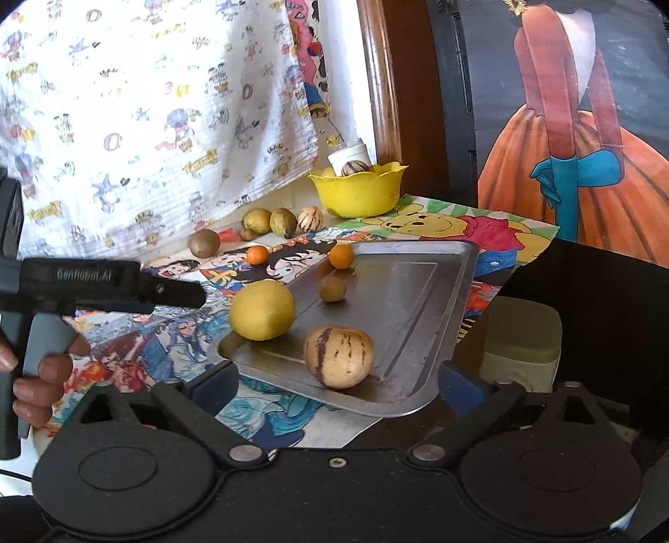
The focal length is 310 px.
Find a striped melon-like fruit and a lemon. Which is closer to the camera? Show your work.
Striped melon-like fruit: at (338, 353), depth: about 19.5 cm
Lemon: at (263, 308), depth: about 25.8 cm
Compare the depths: 19.5 < 25.8
Answer: striped melon-like fruit
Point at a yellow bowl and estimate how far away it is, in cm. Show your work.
Location: (361, 195)
Opposite edges: (318, 195), (400, 187)
Apparent size = sqrt((400 - 318)^2 + (195 - 187)^2) = 82 px
Actual size: about 16.6 cm
Depth = focal length * actual size / apparent size = 310 * 16.6 / 82 = 62.8 cm
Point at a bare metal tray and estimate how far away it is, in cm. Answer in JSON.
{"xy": [407, 295], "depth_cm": 31.9}
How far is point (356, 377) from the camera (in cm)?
19.4
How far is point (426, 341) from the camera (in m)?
0.24
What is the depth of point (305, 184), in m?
0.70
